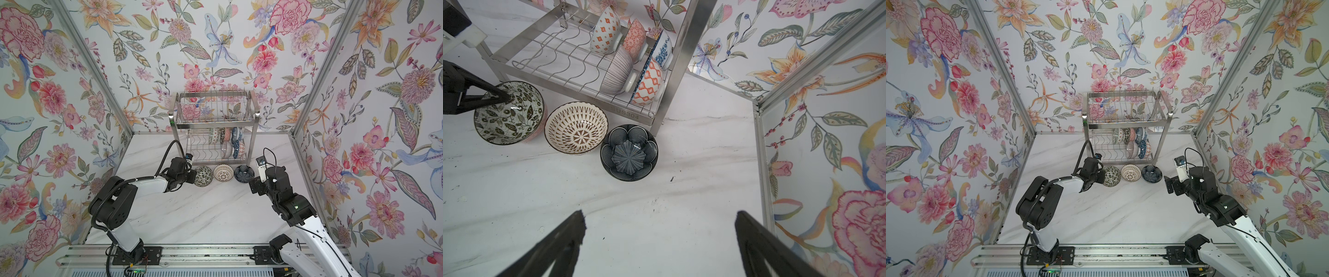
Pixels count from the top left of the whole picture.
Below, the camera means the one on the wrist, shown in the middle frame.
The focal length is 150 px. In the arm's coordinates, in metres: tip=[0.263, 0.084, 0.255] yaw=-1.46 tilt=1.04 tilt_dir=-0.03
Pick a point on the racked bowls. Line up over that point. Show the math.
Racked bowls: pixel (616, 71)
Where the gripper would land: (626, 229)
Error right in the image ≈ -0.057 m
Error up in the image ≈ 0.262 m
Image right, in the arm's axes = (cos(yaw), sin(yaw)) = (cos(-1.46), sin(-1.46)) = (0.111, -0.994)
Image up, in the arm's axes = (-sin(yaw), cos(yaw)) = (0.994, 0.111)
Move = error right × image right + error up × image up = -0.057 × (0.111, -0.994) + 0.262 × (0.994, 0.111) = (0.254, 0.086) m
Target = tip + move = (0.263, 0.084) + (0.254, 0.086) = (0.517, 0.170) m
Length of the move = √(0.254² + 0.086²) = 0.268 m
Lined up before moving (within 0.02 m)? 0.268 ≥ 0.02, so no
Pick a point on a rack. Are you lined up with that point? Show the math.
Rack: pixel (625, 114)
Where the gripper would land: (626, 229)
Error right in the image ≈ -0.029 m
Error up in the image ≈ 0.210 m
Image right, in the arm's axes = (cos(yaw), sin(yaw)) = (cos(-1.46), sin(-1.46)) = (0.111, -0.994)
Image up, in the arm's axes = (-sin(yaw), cos(yaw)) = (0.994, 0.111)
Move = error right × image right + error up × image up = -0.029 × (0.111, -0.994) + 0.210 × (0.994, 0.111) = (0.206, 0.052) m
Target = tip + move = (0.263, 0.084) + (0.206, 0.052) = (0.469, 0.136) m
Length of the move = √(0.206² + 0.052²) = 0.212 m
Lined up (within 0.02 m)? 0.212 ≥ 0.02, so no
